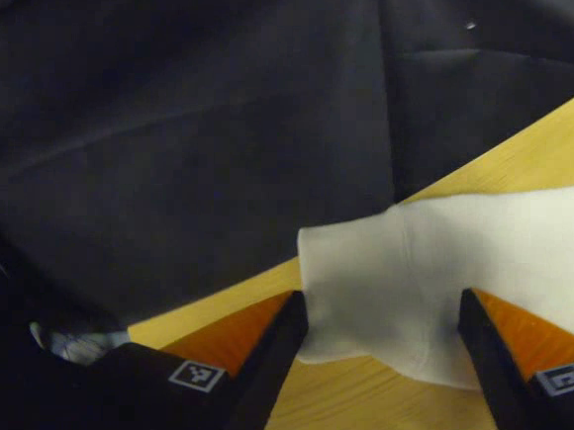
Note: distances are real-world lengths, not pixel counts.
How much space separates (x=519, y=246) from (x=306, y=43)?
0.46m

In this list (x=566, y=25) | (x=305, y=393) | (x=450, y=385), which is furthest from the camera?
(x=566, y=25)

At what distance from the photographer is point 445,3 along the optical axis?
36.4 cm

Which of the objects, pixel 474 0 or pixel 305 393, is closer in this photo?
pixel 305 393

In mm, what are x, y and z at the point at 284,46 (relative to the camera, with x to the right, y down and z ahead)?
(-21, -298, 443)

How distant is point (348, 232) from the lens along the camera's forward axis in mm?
197

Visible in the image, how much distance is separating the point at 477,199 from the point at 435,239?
47 millimetres

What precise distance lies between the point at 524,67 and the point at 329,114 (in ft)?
1.23

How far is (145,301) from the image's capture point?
0.79 m

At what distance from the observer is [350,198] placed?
66.7cm

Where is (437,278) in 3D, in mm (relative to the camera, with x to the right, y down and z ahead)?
(83, 44, 164)

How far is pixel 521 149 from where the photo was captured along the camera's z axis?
8.16 inches

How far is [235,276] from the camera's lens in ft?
2.57

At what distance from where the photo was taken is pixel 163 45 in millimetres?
402

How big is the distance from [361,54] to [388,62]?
0.05 m

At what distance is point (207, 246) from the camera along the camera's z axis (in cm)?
69.9

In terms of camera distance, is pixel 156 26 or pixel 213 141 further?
pixel 213 141

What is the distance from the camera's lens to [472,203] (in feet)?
0.60

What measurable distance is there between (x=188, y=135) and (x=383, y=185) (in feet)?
1.36

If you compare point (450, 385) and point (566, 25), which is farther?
point (566, 25)

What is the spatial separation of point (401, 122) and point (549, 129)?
1.164 feet

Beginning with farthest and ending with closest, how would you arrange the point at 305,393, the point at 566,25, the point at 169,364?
the point at 566,25, the point at 305,393, the point at 169,364

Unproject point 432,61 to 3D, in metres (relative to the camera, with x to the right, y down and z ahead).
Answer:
(0.241, -0.303, 0.445)
